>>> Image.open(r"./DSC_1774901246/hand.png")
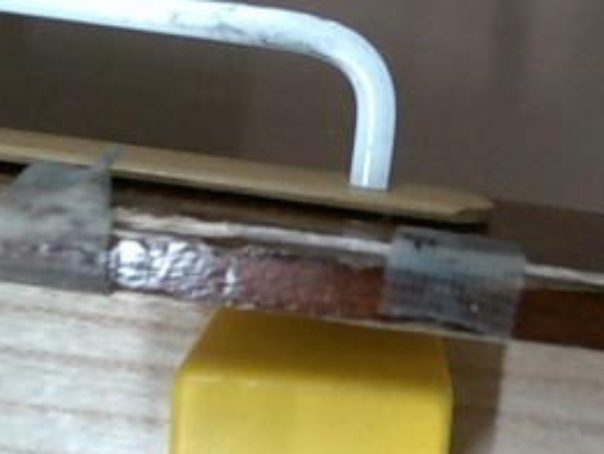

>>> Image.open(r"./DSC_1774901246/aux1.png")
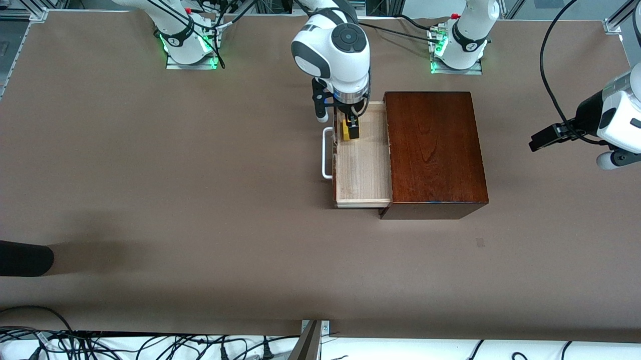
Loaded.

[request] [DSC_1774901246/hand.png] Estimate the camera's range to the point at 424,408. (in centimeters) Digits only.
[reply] 15.4
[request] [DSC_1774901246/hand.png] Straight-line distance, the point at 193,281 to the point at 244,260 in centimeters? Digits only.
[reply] 0.8
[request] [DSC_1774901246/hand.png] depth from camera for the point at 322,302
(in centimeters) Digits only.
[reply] 13.0
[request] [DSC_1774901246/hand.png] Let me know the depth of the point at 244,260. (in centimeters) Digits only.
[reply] 13.1
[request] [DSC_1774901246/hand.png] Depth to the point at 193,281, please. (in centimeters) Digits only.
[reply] 13.3
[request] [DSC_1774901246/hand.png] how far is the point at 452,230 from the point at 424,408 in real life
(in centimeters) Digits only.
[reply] 3.1
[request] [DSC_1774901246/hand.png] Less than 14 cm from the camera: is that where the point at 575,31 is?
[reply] Nope.
